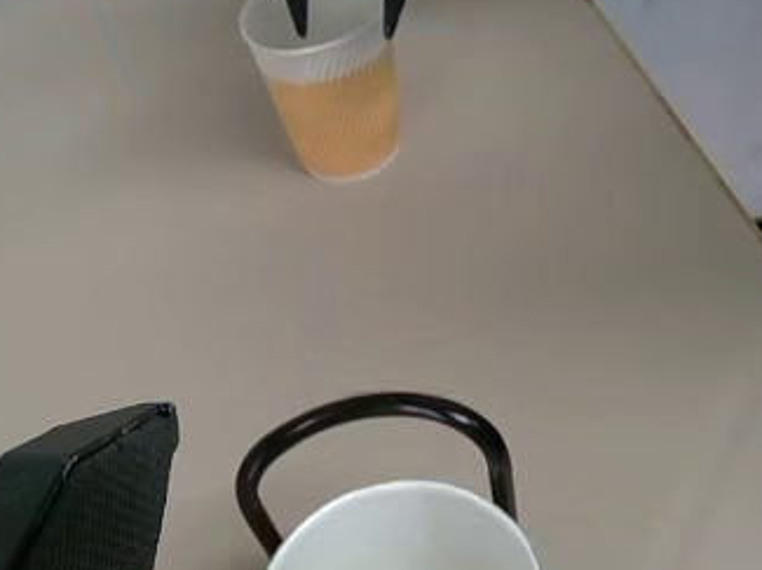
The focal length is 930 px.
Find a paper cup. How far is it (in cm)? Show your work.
Position in the image: (329, 78)
Edge pixels: (273, 93), (391, 53)
Size in the image = sqrt((391 - 273)^2 + (93 - 53)^2) = 125 px
True size: about 5.6 cm
Depth = focal length * true size / size in the image = 930 * 5.6 / 125 = 41.7 cm
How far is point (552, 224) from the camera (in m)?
0.411
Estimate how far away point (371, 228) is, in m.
0.428
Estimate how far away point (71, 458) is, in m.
0.079
